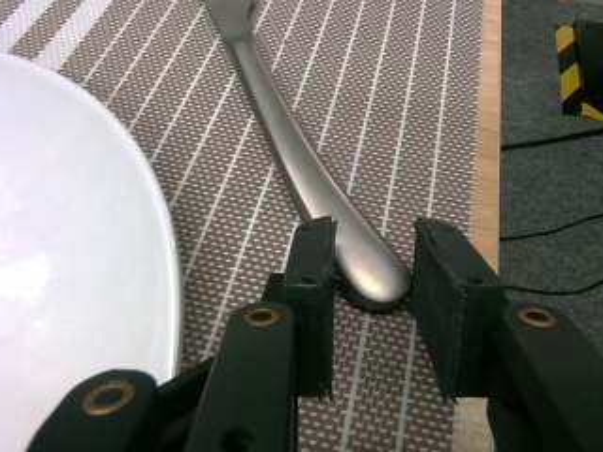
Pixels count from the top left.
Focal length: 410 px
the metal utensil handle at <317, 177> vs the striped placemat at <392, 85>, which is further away striped placemat
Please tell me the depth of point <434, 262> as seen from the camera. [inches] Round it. 3
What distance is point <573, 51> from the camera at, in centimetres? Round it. 97
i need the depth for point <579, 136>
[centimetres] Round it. 87
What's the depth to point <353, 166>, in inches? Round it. 5
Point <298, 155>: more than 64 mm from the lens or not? yep
